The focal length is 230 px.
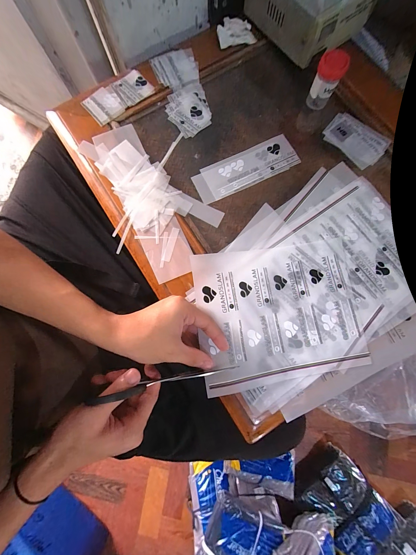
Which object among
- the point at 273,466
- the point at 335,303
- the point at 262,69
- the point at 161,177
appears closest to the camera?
the point at 335,303

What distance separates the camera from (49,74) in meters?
0.634

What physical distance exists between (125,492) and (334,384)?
0.901 meters

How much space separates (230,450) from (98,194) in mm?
467

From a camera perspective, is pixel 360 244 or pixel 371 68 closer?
pixel 360 244

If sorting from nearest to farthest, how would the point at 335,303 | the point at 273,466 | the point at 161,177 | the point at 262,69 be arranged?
the point at 335,303 < the point at 161,177 < the point at 262,69 < the point at 273,466

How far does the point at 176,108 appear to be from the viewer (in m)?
0.413

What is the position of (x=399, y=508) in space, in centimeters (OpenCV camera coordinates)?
(61.6, 74.4, 75.0)

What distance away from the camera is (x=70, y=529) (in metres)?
0.710

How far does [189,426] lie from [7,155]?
1.406m

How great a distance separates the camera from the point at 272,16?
38.1cm

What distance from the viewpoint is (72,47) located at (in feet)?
1.564

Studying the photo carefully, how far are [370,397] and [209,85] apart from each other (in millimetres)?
954

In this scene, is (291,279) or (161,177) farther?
(161,177)

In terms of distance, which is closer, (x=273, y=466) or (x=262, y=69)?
(x=262, y=69)

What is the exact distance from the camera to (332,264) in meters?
0.357

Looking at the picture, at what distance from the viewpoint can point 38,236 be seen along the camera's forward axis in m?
0.393

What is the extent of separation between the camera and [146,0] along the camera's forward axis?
38.2 cm

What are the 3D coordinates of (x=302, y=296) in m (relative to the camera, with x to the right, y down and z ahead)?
(0.142, 0.029, 0.349)

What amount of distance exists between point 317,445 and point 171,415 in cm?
73.9

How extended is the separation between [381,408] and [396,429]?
9.2cm

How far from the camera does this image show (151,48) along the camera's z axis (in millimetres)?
449

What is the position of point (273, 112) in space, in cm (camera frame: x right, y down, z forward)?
(12.6, -31.6, 44.6)
